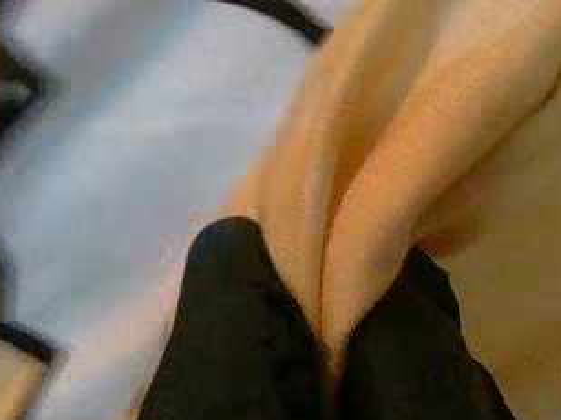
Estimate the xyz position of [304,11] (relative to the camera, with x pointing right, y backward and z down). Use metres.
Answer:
(0.005, -0.155, -0.042)

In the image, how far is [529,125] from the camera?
0.293ft

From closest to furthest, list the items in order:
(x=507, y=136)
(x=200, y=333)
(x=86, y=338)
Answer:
(x=200, y=333) < (x=507, y=136) < (x=86, y=338)

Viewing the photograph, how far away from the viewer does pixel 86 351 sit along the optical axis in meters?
0.155

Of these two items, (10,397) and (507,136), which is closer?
(507,136)

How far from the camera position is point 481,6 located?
79 mm

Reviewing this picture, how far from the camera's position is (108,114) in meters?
0.156

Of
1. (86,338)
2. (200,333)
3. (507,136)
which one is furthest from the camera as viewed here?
(86,338)

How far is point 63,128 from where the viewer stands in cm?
15.7

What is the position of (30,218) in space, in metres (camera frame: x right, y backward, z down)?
(-0.055, -0.160, 0.002)

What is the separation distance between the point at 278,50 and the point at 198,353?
9.9 centimetres

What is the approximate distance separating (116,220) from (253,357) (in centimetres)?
9.7

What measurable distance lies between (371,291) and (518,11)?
0.112 feet

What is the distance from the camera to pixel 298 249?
72mm

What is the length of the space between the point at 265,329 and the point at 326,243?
0.040ft

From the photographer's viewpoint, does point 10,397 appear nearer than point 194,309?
No

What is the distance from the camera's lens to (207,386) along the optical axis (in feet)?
0.205

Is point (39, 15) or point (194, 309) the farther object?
point (39, 15)

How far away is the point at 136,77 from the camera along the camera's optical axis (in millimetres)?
155

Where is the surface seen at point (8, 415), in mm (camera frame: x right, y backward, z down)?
(-61, -162, 46)

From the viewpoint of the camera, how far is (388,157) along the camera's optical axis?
0.075 meters

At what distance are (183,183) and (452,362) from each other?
3.73 inches
